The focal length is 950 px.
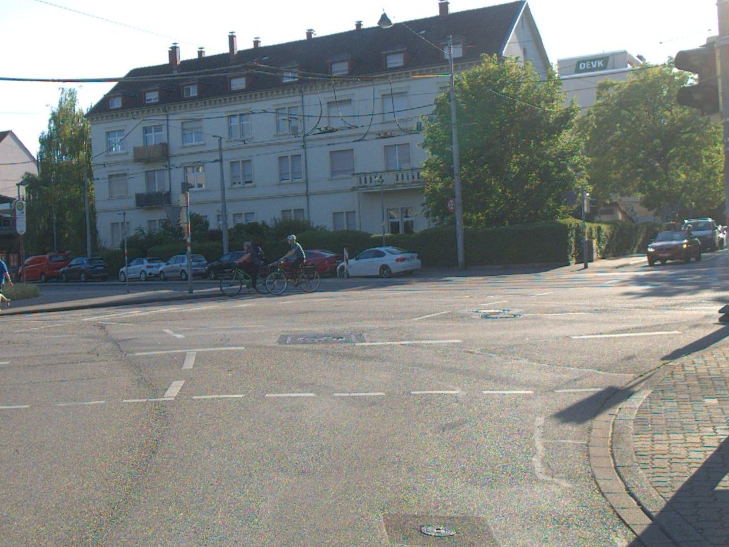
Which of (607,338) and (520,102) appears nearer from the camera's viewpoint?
(607,338)

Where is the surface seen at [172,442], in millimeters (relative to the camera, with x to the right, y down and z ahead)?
(-1461, 1231, 7213)

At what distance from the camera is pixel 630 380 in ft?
32.5

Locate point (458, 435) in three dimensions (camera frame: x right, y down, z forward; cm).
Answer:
(73, 119, 751)

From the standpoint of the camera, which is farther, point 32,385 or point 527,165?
point 527,165

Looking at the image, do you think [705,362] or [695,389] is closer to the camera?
[695,389]

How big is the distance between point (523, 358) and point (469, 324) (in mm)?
3948

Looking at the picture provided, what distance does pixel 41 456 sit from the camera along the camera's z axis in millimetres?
6951

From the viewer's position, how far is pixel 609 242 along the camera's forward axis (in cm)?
5287

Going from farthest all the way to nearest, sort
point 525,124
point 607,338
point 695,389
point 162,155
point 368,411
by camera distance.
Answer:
point 162,155, point 525,124, point 607,338, point 695,389, point 368,411

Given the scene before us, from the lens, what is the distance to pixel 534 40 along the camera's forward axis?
74.1 m

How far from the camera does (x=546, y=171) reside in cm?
5033

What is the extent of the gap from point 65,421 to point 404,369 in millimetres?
4069

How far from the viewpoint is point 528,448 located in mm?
7035

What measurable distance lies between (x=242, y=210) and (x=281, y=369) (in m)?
64.0

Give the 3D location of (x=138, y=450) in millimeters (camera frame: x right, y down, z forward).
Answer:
(-1692, 1266, 7082)

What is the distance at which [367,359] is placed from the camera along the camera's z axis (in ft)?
38.4

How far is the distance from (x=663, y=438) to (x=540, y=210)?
4202 cm

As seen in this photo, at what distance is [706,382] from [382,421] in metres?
3.36

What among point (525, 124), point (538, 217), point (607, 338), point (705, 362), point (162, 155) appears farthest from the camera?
point (162, 155)

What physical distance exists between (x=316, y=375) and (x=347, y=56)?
61.6 m

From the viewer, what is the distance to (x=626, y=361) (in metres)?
11.2

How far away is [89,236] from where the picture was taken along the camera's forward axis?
69.9 metres
